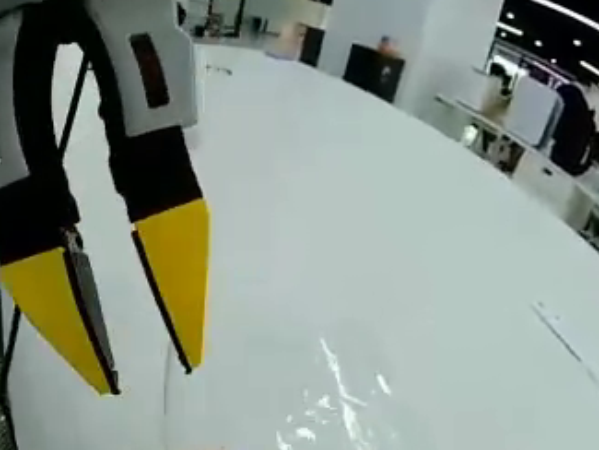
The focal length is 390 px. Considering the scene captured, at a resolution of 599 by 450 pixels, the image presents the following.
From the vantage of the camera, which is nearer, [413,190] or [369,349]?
[369,349]

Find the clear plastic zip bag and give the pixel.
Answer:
(340, 402)

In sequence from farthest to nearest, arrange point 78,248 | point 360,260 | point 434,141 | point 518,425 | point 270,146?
point 434,141 > point 270,146 > point 360,260 > point 518,425 > point 78,248

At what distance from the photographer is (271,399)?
0.251 metres

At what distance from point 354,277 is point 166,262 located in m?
0.311

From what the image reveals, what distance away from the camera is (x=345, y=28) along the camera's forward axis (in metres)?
2.805

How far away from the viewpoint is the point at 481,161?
3.711 feet

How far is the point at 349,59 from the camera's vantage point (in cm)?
265.3

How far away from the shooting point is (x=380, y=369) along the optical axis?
305mm

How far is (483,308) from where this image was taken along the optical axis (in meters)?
0.432

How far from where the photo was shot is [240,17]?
5.351 m

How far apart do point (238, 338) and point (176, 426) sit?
0.092 metres

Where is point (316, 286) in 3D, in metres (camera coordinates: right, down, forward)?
(0.016, 0.059, 0.371)

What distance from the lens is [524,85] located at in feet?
6.817

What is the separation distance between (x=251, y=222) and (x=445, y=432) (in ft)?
0.962

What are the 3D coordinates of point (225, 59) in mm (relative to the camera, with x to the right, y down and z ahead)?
(-248, -623, 1352)

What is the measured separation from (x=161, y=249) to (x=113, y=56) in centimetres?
6.4

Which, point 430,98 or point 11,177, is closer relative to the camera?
point 11,177

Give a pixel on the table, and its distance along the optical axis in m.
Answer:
(459,349), 0.357 m
